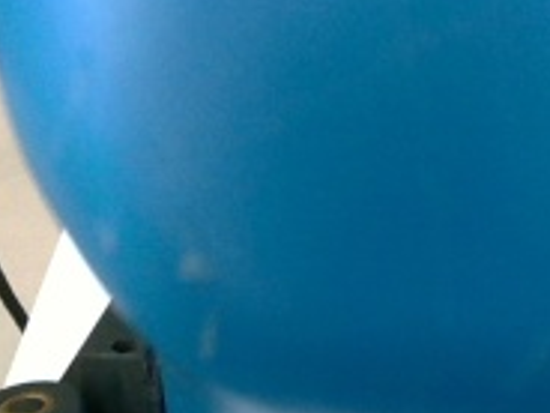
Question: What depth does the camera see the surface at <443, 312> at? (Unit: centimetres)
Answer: About 4.2 centimetres

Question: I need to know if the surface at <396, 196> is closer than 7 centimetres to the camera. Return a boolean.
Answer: True

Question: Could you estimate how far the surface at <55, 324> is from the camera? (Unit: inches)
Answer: About 14.6 inches

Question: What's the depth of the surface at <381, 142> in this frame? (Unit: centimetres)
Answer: About 3.9 centimetres

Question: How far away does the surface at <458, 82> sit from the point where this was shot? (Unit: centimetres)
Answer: About 3.7 centimetres

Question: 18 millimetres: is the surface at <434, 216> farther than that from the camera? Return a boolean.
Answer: True

